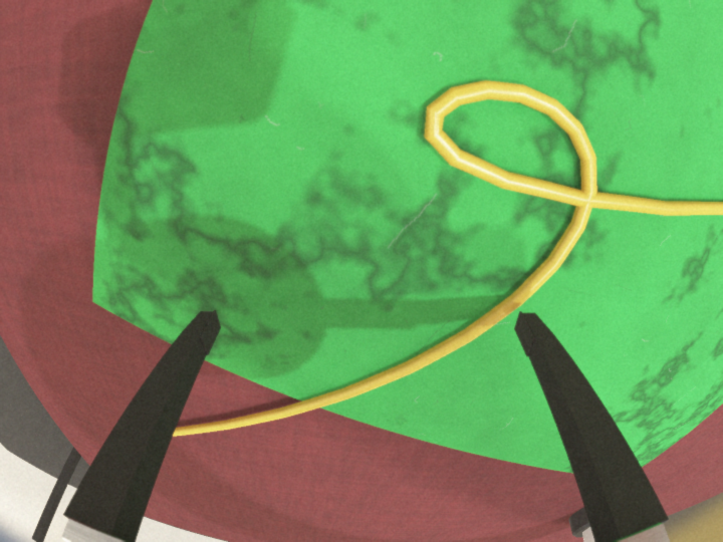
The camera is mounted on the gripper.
How far does the spot at <185, 151> lie from the point of view of this shot, in mm? Answer: 100 millimetres
What's the distance from my viewpoint to the spot at <330, 520>, in mm? Answer: 272 millimetres
Looking at this photo, is the spot at <276, 410> farther from the camera than the spot at <232, 317>? Answer: yes
Determine whether the spot at <419, 112> is positioned at a distance of less than 220 millimetres from the camera. Answer: yes
Range to the spot at <710, 169>, in mm? Answer: 91 millimetres
How far does the camera sit from the spot at <636, 341>, in mm? Answer: 139 millimetres
Determine the distance from the spot at <185, 151> to the spot at <419, 112>. (Unit: mm) Answer: 71 millimetres
